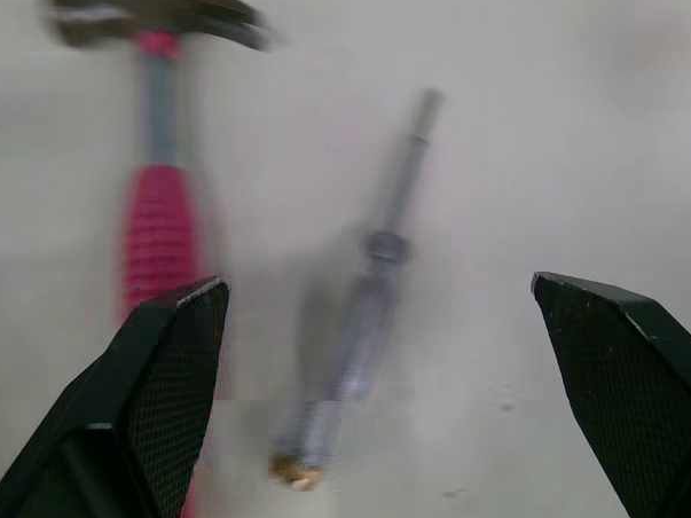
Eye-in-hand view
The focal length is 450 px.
Prompt: Do you think pixel (375, 205) or pixel (675, 492) is closer to the camera? Tell me briefly.
Response: pixel (675, 492)

Prompt: Can you estimate how far pixel (375, 205) is from pixel (170, 306)? A rough figure will do. Tell me briefly.
Response: Somewhere around 7 centimeters.

Prompt: the depth at pixel (449, 335)? A rough figure will do. Tell me briefly.
Response: 12 centimeters or so.

Prompt: Quick check: how far is pixel (125, 250) from pixel (449, 335)? A rough figure will do. Tell me briefly.
Response: Looks like 9 centimeters.

